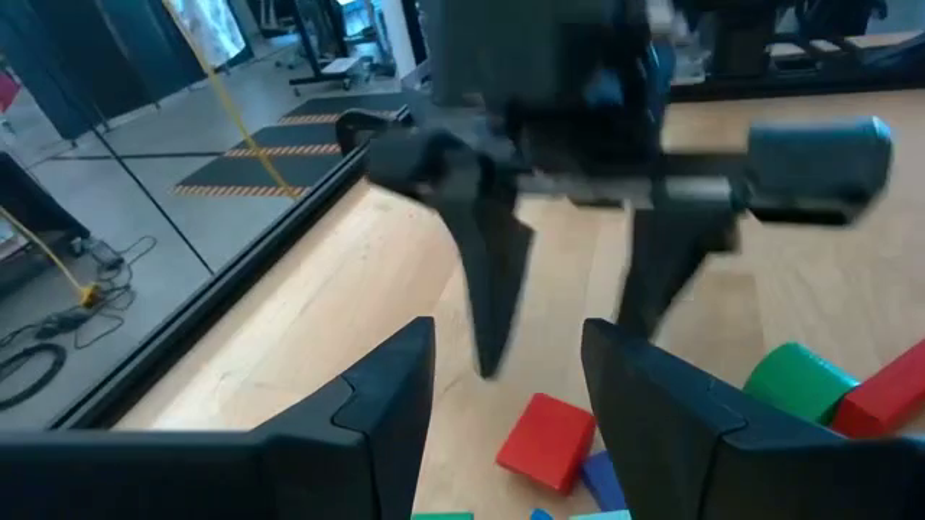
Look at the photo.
Q1. Suppose the green block at (795, 382) is centered in the frame; which way should the camera turn to center the red cube at (547, 445) instead, left or right?
A1. left

Q2. If someone accidentally deleted half the image and the green block at (795, 382) survived, which half went, right or left?
A2. left

